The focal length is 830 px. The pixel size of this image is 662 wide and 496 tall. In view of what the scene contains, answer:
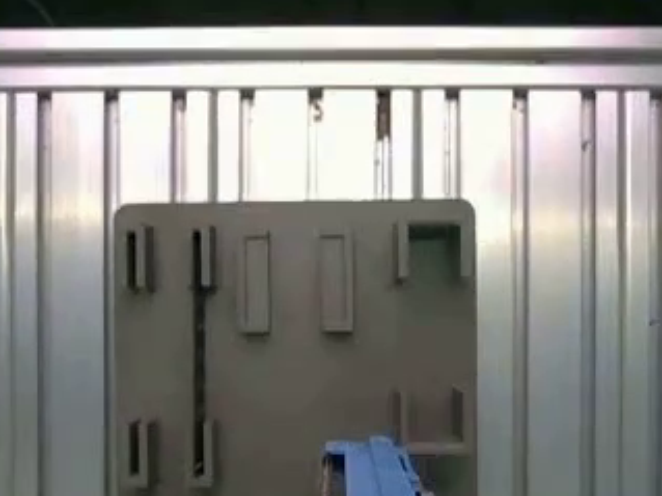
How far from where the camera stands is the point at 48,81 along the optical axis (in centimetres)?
49.5

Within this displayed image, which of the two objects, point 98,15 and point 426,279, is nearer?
point 426,279

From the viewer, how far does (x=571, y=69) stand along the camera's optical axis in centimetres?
49.3

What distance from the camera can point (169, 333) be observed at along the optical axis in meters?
0.473

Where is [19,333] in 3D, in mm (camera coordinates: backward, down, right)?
(-481, 50, -183)

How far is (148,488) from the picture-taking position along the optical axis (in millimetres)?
463

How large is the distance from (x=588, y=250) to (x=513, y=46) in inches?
4.99

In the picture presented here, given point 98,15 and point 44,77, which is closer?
point 44,77

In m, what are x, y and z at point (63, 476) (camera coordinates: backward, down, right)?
(-0.473, 0.134, -0.158)

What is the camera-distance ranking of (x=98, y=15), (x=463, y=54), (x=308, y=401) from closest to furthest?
(x=308, y=401)
(x=463, y=54)
(x=98, y=15)

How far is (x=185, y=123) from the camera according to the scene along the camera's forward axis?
0.495 m

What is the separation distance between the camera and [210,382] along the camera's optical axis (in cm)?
46.9

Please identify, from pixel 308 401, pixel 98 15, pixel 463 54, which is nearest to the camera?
pixel 308 401

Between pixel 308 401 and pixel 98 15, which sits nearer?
pixel 308 401

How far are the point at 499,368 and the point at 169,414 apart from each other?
193 millimetres

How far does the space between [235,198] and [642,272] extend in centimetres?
24.2

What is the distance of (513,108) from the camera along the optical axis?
0.494 meters

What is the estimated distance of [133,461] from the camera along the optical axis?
44.8 cm

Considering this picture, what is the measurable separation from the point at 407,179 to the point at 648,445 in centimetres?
21.0

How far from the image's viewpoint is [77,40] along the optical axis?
19.55 inches

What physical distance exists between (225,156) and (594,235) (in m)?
0.221

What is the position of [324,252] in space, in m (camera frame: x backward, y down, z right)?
(-0.467, 0.003, -0.003)

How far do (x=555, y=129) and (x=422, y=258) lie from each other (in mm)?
110
